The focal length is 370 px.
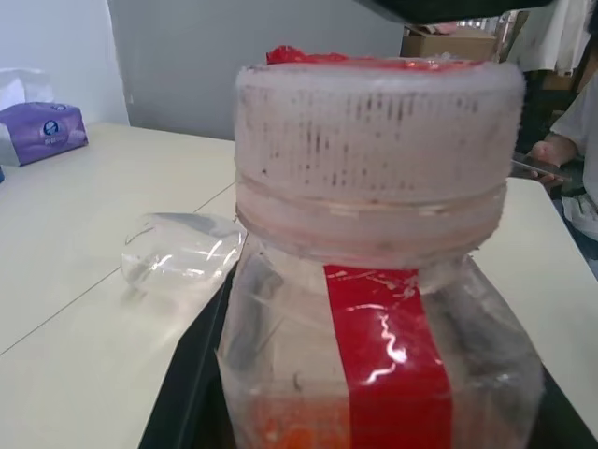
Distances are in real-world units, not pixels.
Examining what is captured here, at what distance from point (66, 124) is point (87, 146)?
4.6 centimetres

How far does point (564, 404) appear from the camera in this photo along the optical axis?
2.57 inches

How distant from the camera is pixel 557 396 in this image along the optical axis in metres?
0.067

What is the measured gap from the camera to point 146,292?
289mm

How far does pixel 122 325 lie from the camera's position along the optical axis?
261mm

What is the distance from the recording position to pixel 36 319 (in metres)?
0.262

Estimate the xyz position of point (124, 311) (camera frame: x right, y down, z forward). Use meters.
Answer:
(-0.129, 0.064, 0.272)

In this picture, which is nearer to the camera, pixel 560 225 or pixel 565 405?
pixel 565 405

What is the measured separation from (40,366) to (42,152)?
437mm

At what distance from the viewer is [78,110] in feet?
1.946

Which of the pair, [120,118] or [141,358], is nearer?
[141,358]

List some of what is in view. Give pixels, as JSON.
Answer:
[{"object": "wine glass", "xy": [181, 248]}]

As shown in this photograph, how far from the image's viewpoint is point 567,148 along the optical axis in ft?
3.002

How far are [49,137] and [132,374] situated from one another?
0.485m

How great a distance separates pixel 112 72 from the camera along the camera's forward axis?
760 mm

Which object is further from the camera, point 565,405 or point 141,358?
point 141,358

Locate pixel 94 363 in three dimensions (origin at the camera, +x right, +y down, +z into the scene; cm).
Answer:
(-12.9, 8.7, 23.1)
